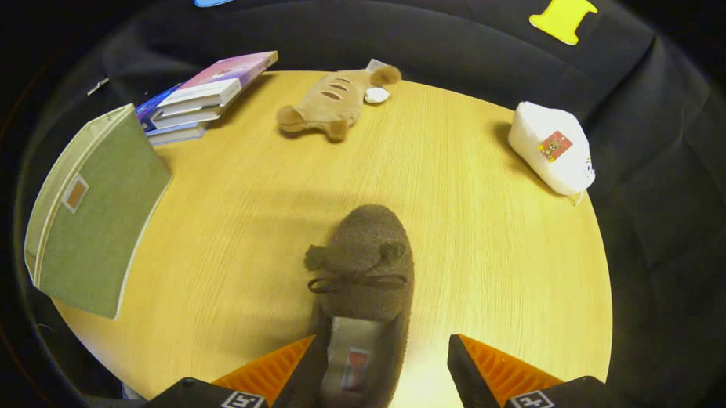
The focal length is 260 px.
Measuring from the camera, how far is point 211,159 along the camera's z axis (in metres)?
0.377

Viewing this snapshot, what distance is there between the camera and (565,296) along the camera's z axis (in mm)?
239

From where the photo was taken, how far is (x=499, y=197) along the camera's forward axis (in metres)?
0.335

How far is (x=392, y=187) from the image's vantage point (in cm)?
33.9

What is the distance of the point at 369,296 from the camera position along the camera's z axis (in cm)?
19.2

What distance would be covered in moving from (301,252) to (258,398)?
0.726ft

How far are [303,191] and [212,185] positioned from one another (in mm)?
151

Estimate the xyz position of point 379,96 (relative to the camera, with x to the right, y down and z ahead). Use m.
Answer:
(0.023, -0.228, 0.437)

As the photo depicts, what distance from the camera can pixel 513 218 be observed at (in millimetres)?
314

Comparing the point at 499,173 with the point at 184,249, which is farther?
the point at 499,173

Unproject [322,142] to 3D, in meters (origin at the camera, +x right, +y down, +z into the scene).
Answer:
(-0.065, -0.113, 0.393)

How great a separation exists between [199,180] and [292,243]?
215 millimetres

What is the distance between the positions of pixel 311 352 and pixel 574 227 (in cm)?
41.7

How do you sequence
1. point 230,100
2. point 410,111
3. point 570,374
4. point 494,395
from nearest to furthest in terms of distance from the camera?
point 494,395, point 570,374, point 230,100, point 410,111

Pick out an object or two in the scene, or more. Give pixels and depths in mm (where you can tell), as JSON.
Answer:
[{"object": "table", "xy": [497, 262], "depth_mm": 272}, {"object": "green fabric storage box", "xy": [96, 215]}, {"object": "brown furry slipper", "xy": [364, 309], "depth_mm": 186}]

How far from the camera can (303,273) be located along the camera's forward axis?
0.862 feet

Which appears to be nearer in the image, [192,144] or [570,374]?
[570,374]

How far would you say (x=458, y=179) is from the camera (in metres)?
0.352
